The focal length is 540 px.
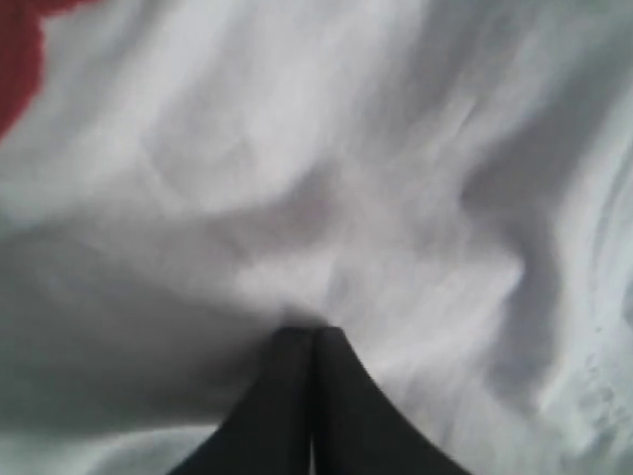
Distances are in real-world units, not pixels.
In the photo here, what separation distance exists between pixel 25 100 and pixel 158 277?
40 mm

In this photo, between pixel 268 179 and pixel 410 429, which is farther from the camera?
pixel 268 179

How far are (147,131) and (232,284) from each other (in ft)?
0.115

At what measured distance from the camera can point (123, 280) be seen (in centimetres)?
10.7

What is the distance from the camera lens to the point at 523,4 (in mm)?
116

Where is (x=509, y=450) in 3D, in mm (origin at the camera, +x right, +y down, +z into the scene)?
(52, 57, 149)

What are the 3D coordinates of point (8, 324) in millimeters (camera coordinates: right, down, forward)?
(-58, 16, 102)

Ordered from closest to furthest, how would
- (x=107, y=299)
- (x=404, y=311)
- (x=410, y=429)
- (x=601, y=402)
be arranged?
1. (x=410, y=429)
2. (x=107, y=299)
3. (x=404, y=311)
4. (x=601, y=402)

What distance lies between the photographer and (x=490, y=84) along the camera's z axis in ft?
0.398

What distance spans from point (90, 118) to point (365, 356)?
7.9 cm

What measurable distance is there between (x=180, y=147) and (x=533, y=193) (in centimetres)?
7.9

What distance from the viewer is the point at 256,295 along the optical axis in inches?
4.47

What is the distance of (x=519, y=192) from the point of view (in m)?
0.125

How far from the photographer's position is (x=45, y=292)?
0.104 m

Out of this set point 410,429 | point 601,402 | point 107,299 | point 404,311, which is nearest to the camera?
point 410,429

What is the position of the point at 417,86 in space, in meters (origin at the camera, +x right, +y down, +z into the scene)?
(0.023, -0.034, 0.121)

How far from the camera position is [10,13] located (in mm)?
87

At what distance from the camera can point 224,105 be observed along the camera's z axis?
106 mm

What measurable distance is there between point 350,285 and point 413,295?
1.6 cm

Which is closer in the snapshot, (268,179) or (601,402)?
(268,179)

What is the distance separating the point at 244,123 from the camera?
109 mm

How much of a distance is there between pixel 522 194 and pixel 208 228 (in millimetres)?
72
